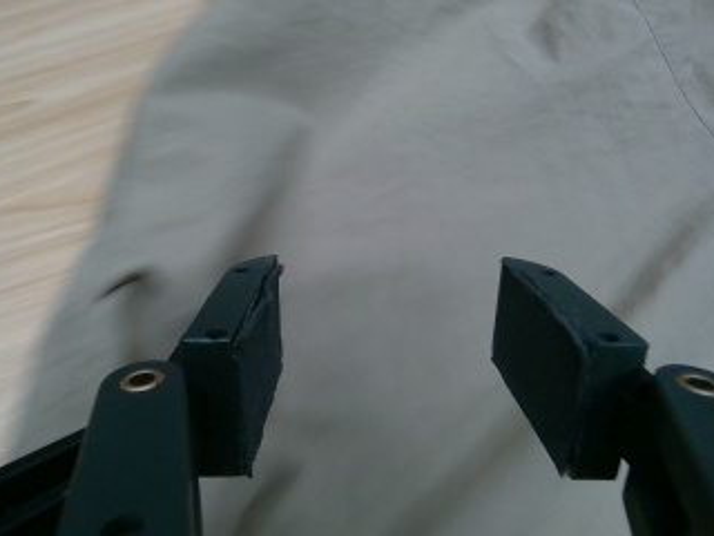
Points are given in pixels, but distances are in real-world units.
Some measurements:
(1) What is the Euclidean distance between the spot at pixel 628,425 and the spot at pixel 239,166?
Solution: 17.3 cm
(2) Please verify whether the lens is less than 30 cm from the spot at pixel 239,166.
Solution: Yes
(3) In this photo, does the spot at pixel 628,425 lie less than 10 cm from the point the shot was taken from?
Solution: Yes
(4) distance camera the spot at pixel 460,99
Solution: 22.9 cm
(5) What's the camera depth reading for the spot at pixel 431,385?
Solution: 17.0 cm
